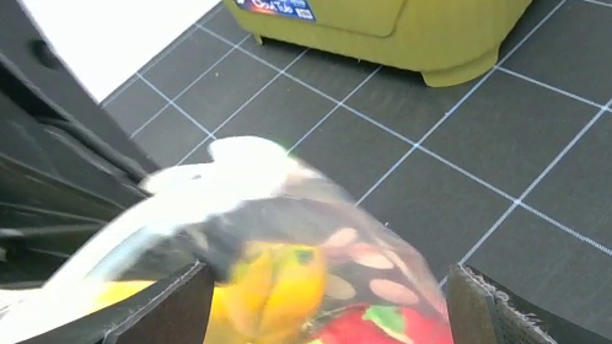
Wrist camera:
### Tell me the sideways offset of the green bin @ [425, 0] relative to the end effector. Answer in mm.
69 mm right

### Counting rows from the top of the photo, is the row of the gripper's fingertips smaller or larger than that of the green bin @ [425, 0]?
larger

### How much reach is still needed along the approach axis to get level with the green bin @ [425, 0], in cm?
approximately 27.7 cm

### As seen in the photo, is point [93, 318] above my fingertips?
no

